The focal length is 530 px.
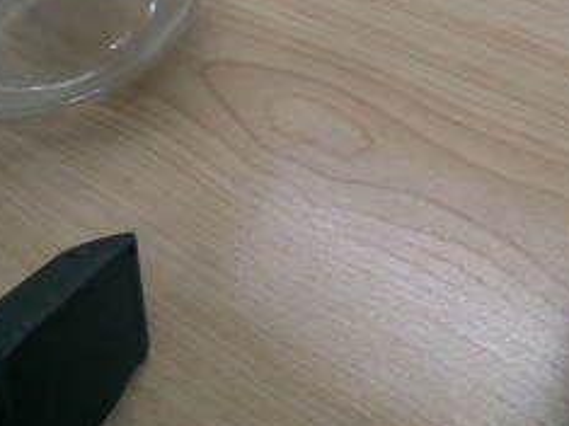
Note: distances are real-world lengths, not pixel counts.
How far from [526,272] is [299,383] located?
5.0 centimetres

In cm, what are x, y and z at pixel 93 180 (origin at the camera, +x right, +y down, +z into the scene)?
(-4.1, -0.7, 11.9)

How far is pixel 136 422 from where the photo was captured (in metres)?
0.096

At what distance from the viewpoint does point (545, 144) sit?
0.112 m

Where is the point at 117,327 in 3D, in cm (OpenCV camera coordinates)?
(-2.4, 1.7, 8.0)

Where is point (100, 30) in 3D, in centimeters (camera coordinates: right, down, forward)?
(-4.5, -4.5, 13.7)

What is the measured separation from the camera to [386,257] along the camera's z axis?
0.342 ft

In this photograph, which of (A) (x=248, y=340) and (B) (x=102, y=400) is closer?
(B) (x=102, y=400)

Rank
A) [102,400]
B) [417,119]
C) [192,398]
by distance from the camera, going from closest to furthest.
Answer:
[102,400] → [192,398] → [417,119]

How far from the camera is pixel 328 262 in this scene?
4.15 inches

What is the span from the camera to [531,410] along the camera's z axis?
0.293ft

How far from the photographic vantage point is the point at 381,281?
102 millimetres

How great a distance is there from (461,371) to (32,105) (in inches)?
4.25

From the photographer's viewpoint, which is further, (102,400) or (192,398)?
(192,398)

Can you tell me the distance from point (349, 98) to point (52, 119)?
2.70 inches

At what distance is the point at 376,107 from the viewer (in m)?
0.120

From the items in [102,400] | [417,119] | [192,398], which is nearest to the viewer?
[102,400]

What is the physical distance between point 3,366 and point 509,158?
9.9 centimetres

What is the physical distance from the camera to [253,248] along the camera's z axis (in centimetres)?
10.8

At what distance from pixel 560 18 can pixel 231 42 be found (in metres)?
0.083

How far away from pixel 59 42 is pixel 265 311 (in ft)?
0.283

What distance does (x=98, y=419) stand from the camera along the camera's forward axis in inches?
2.96
